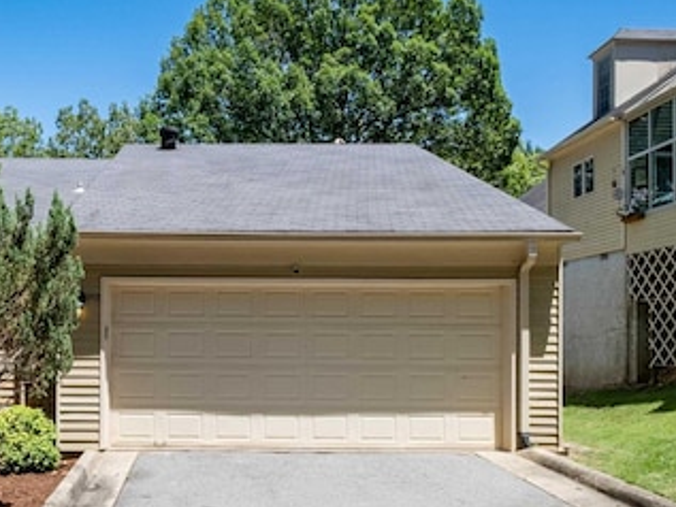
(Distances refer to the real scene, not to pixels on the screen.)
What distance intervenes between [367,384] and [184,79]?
18802 millimetres

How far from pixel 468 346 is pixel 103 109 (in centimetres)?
2798

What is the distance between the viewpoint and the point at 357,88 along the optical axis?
83.7 feet

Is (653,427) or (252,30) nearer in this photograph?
(653,427)

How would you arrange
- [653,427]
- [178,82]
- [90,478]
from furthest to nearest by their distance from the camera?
[178,82]
[653,427]
[90,478]

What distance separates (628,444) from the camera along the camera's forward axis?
9.65m

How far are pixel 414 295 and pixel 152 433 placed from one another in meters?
3.85

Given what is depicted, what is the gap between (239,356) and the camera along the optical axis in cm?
929

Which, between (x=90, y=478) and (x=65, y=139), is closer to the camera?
(x=90, y=478)

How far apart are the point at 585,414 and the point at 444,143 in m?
15.4

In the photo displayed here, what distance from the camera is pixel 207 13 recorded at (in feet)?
88.5

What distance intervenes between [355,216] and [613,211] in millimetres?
8909

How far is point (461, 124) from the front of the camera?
27039 millimetres

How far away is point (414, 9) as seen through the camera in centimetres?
2724

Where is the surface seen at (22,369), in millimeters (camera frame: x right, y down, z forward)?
(-2150, 785, 4670)

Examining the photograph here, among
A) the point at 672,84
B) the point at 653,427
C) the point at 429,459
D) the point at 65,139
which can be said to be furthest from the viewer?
the point at 65,139

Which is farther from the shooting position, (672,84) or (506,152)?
(506,152)

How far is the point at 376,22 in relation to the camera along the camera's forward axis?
2665 centimetres

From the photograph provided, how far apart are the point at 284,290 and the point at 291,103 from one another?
53.8ft

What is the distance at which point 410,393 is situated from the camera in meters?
9.51

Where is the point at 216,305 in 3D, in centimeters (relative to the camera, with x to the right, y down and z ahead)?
(-160, 68, 932)

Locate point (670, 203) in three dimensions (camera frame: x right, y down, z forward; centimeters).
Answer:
(623, -89, 1498)

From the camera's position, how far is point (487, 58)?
89.6 feet
